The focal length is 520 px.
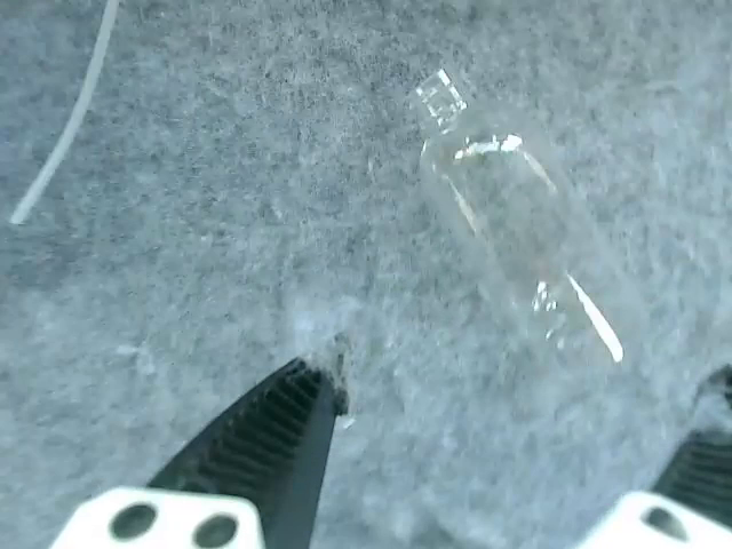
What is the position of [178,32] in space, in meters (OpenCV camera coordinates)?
(-0.063, -0.081, 0.174)

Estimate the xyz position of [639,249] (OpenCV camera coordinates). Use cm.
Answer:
(11.0, -1.0, 20.9)

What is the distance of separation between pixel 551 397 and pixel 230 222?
5.77 inches

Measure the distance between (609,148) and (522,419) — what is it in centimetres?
11.4

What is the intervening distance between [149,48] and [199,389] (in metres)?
0.121

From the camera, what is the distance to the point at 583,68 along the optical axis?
0.195 m

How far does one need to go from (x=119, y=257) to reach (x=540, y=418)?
0.575 ft

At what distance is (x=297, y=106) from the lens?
18.3cm

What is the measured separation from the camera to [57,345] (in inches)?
7.22

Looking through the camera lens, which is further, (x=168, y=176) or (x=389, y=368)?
(x=389, y=368)

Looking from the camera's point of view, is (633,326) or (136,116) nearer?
(136,116)

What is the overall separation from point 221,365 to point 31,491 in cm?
8.3

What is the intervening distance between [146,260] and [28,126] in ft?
0.189

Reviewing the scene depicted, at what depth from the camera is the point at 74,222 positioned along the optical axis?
17.8cm

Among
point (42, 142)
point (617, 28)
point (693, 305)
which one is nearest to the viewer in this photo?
point (42, 142)

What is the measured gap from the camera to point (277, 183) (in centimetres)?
18.6

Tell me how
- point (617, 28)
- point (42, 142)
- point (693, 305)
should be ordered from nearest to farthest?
point (42, 142)
point (617, 28)
point (693, 305)

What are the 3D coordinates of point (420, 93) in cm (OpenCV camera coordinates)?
(2.0, -6.6, 18.8)

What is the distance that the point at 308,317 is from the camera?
195mm

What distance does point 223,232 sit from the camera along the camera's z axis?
7.31 inches

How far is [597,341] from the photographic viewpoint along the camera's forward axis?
21.3cm

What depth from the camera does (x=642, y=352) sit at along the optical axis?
0.216m
